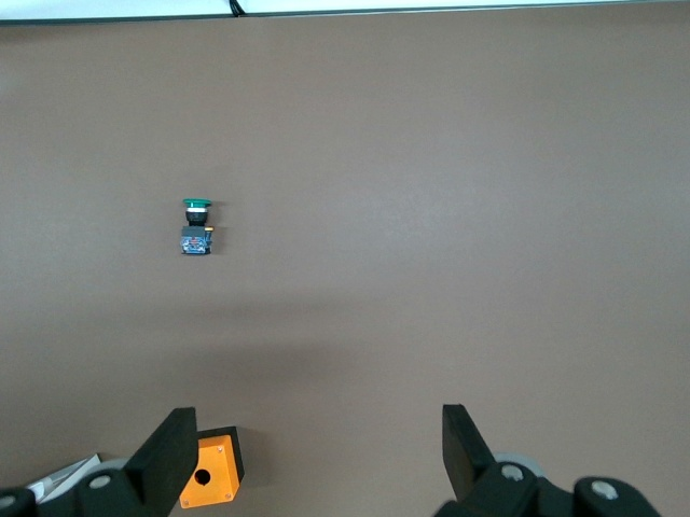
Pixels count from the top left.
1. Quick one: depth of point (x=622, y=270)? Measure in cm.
Approximately 60.3cm.
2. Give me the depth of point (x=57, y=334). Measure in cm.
Approximately 61.2cm.
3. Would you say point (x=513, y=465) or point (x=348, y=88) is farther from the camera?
Point (x=348, y=88).
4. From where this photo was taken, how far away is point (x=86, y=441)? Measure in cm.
Approximately 61.6cm.
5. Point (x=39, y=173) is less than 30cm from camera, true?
No.
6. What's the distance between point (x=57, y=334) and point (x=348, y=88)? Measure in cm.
Approximately 56.0cm.
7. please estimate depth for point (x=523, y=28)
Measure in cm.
Approximately 59.5cm.
